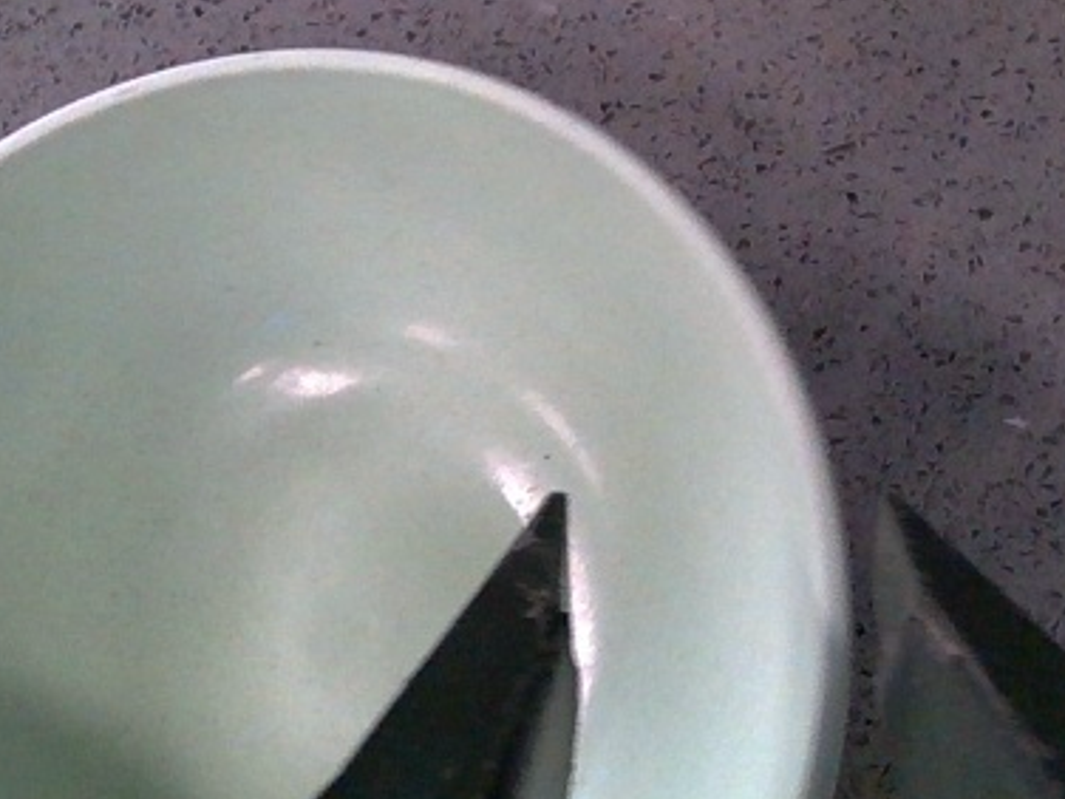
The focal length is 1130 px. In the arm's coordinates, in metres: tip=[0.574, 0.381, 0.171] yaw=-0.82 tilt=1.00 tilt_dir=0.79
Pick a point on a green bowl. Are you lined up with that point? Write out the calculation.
Green bowl: at (100, 505)
Spot straight below the gripper: (681, 677)
Offset right in the image ≈ -0.090 m
Offset up in the image ≈ 0.021 m
Image right, in the arm's axes = (cos(yaw), sin(yaw)) = (cos(-0.82), sin(-0.82)) = (0.682, -0.731)
Image up, in the arm's axes = (-sin(yaw), cos(yaw)) = (0.731, 0.682)
Move = offset right × image right + offset up × image up = -0.090 × (0.682, -0.731) + 0.021 × (0.731, 0.682) = (-0.046, 0.080) m
New position = tip + move = (0.574, 0.381) + (-0.046, 0.080) = (0.528, 0.461) m
Distance to move = √((-0.046)² + 0.080²) = 0.092 m
Lined up (within 0.02 m)? 0.092 ≥ 0.02, so no
